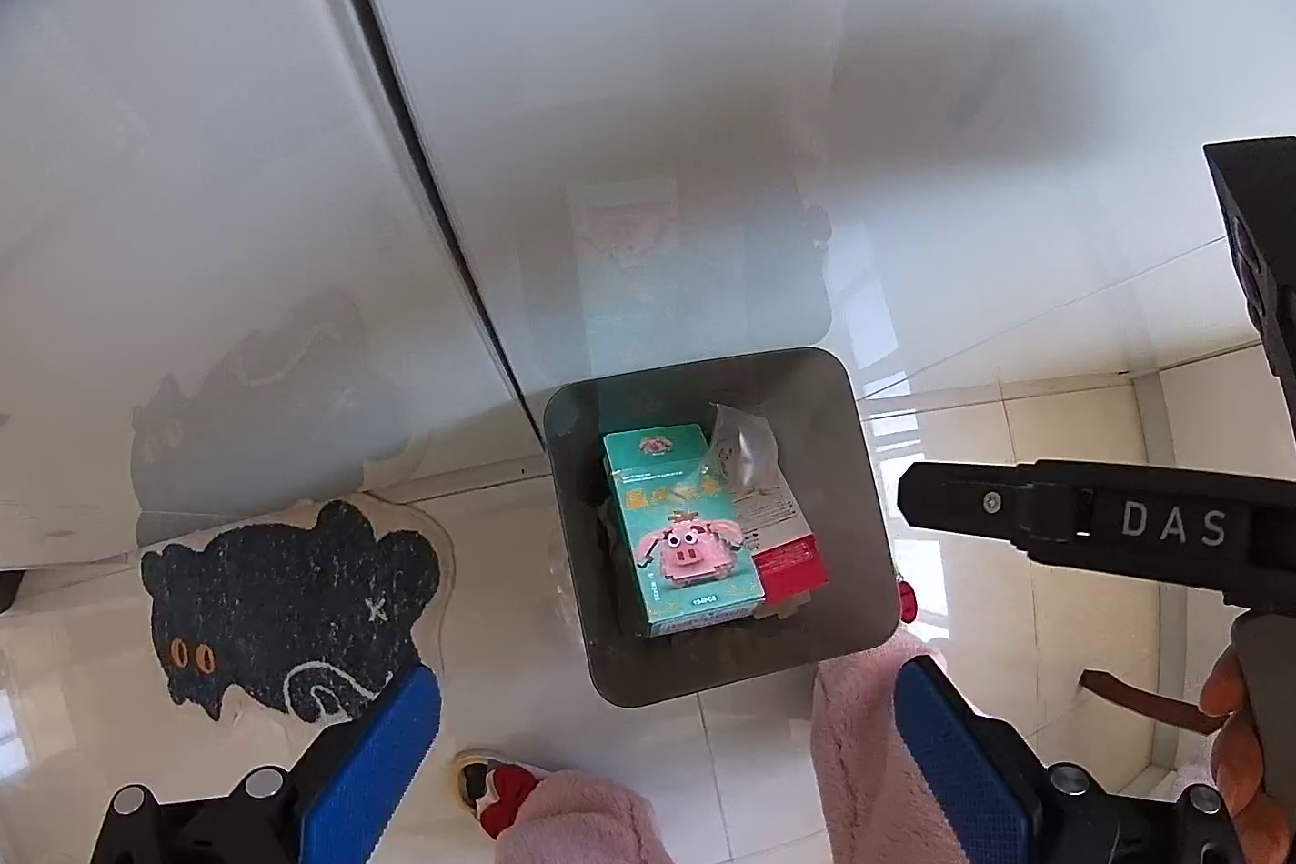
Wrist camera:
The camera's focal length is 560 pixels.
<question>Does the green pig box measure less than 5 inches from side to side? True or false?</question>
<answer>True.</answer>
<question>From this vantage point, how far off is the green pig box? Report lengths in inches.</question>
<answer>14.3</answer>
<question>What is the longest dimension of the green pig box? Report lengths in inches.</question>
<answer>5.7</answer>
